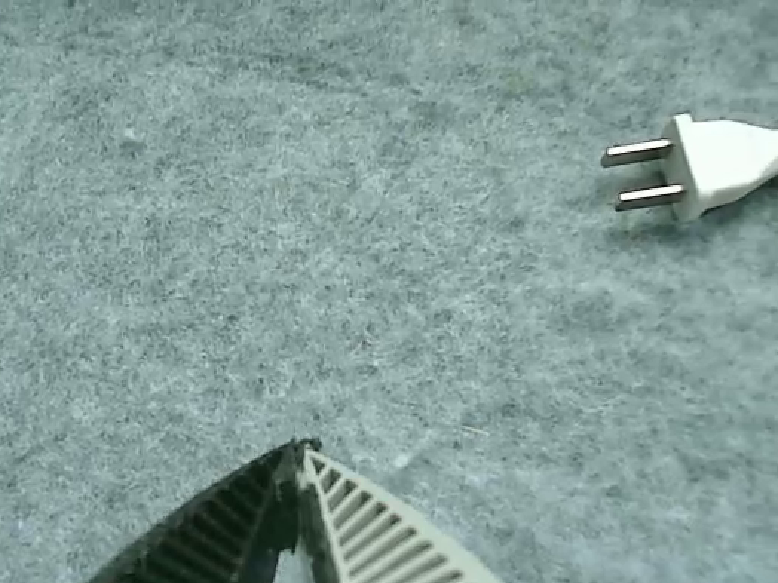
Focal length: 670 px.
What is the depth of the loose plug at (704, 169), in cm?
15.6
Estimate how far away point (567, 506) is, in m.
0.154
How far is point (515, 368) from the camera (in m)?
0.164
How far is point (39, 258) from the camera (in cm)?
20.4
